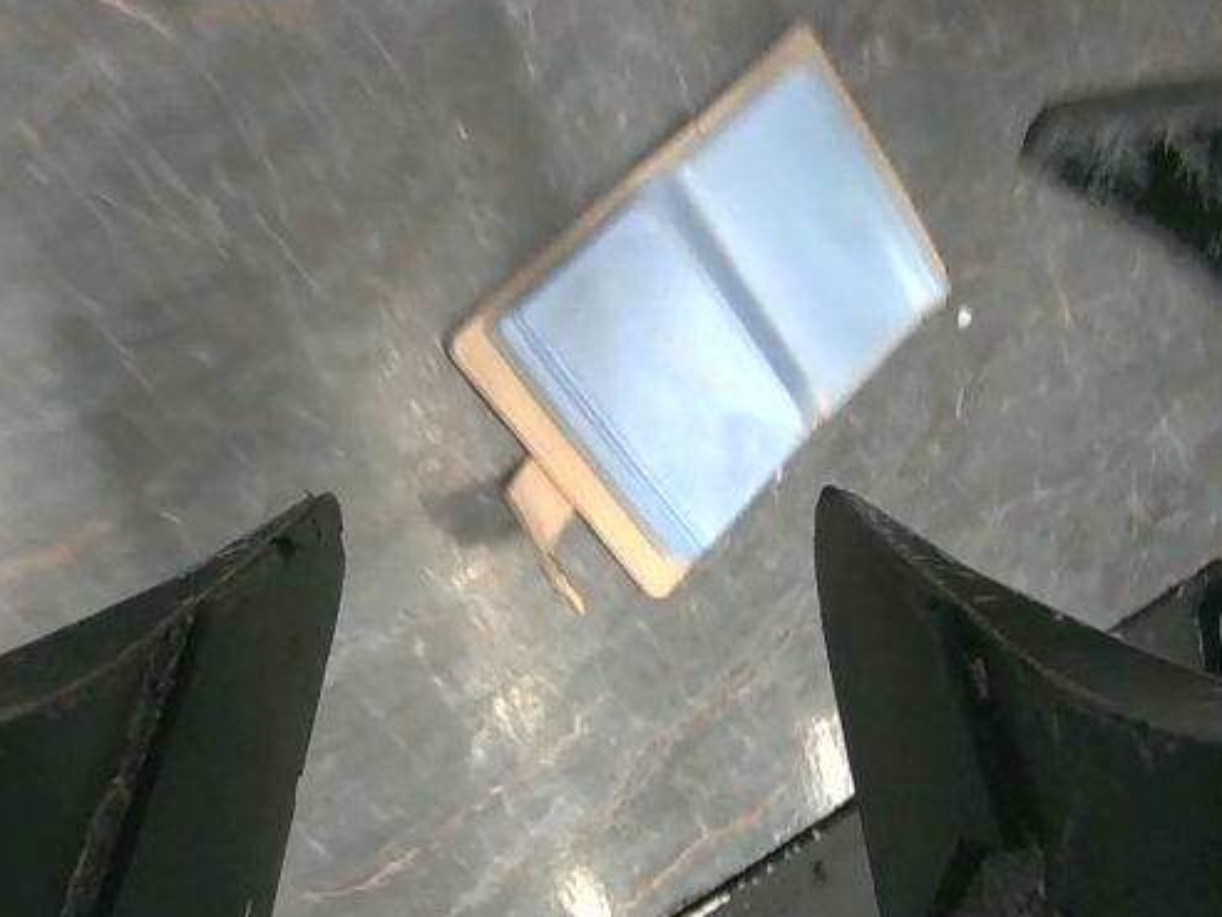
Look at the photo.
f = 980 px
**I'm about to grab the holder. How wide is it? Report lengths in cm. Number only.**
10.0

